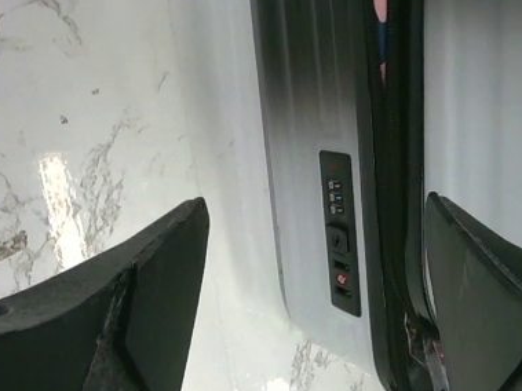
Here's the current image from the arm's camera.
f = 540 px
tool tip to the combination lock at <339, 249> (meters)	0.175
